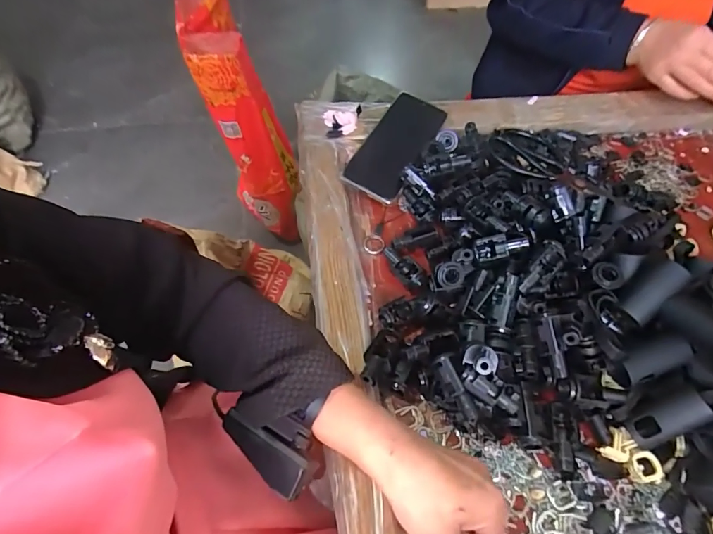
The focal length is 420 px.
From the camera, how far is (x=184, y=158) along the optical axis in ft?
5.55

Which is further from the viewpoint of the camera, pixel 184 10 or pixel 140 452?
pixel 184 10

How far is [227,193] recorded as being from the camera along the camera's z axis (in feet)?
5.49

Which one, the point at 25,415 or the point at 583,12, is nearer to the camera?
the point at 25,415

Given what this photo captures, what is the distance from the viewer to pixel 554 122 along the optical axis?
0.56 m

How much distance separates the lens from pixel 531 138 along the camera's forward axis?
1.759 feet

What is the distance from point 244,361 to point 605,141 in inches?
23.11

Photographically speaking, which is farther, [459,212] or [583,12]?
[583,12]

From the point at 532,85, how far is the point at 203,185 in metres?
1.36

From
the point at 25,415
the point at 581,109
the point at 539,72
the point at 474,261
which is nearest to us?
the point at 25,415

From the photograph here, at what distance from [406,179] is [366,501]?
329mm

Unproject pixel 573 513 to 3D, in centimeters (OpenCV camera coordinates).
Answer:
(16.7, 18.9, 32.3)

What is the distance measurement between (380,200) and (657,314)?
30.2cm

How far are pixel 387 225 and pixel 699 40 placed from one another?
44.8 cm

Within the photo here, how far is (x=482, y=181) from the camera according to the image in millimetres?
457

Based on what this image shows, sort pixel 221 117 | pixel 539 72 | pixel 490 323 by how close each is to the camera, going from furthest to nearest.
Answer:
pixel 221 117, pixel 539 72, pixel 490 323

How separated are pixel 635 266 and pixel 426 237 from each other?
0.20 m

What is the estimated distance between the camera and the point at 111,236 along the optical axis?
26.4 centimetres

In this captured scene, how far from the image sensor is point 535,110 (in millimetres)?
568

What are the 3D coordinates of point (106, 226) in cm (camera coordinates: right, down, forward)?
(-15.6, -2.7, 26.7)

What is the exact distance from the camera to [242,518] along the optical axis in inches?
11.85

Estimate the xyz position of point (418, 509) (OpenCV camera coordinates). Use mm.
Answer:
(38, 147, 259)

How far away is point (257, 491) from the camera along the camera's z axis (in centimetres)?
32.8
